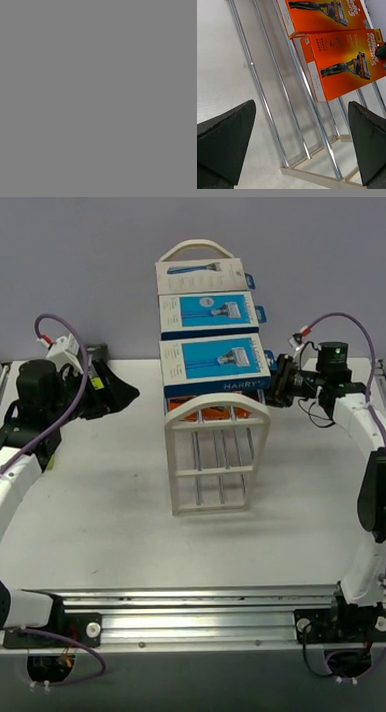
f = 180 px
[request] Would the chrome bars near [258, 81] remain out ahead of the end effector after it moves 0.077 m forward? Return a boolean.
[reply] true
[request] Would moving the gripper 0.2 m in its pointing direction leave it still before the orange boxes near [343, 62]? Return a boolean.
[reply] false
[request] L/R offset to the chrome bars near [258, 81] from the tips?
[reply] 0.116 m to the left
